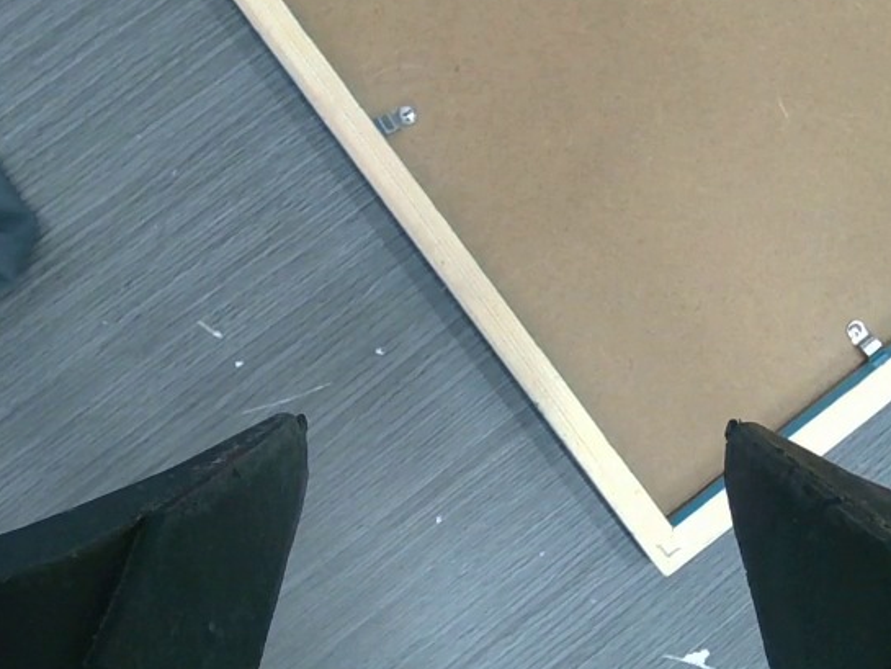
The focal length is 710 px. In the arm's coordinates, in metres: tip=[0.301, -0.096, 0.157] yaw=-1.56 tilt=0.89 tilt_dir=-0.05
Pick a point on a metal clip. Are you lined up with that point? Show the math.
Metal clip: pixel (398, 120)
Where the gripper would land, going straight down: (493, 395)
Offset right in the picture ≈ -0.038 m
Offset up in the picture ≈ 0.107 m
Picture right, in the arm's axes = (cos(yaw), sin(yaw)) = (cos(-1.56), sin(-1.56)) = (0.011, -1.000)
Picture up, in the arm's axes = (-sin(yaw), cos(yaw)) = (1.000, 0.011)
Move = offset right * picture right + offset up * picture up = -0.038 * (0.011, -1.000) + 0.107 * (1.000, 0.011) = (0.107, 0.039) m
Target = tip + move = (0.301, -0.096) + (0.107, 0.039) = (0.408, -0.057) m
Distance to move = sqrt(0.107^2 + 0.039^2) = 0.114 m
Lined up (within 0.02 m)? 0.114 >= 0.02, so no
